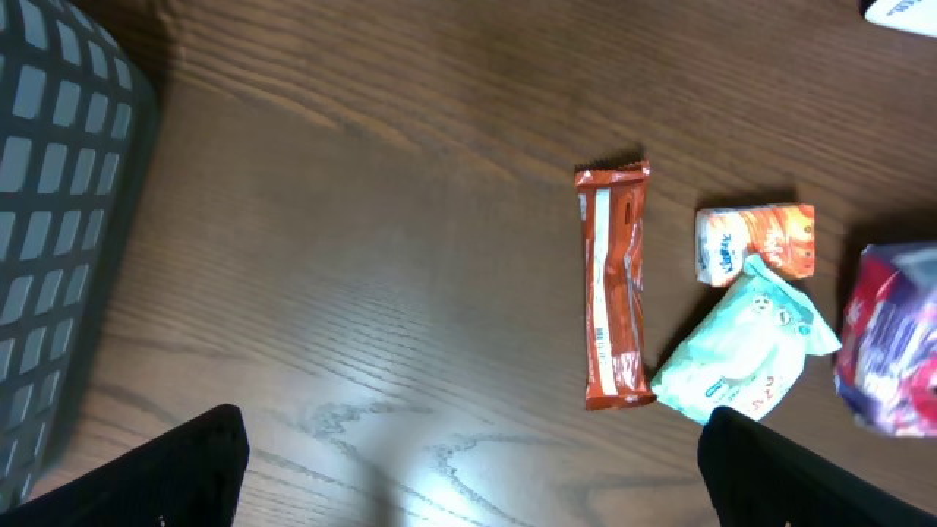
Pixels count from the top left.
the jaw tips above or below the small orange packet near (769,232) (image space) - Below.
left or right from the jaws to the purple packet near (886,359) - Right.
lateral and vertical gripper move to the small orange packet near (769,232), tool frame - Right 8.1 inches; down 2.0 inches.
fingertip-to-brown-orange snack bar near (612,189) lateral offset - Right 3.9 inches.
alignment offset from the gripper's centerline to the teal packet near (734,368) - Right 7.2 inches; down 5.4 inches.
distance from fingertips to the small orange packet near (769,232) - 12.4 inches.
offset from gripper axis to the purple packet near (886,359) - Right 10.8 inches; down 4.7 inches.
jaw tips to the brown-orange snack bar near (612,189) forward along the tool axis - 10.0 inches.
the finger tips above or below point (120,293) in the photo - Below.
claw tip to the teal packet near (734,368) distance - 11.7 inches.
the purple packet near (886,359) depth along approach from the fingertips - 7.1 inches.
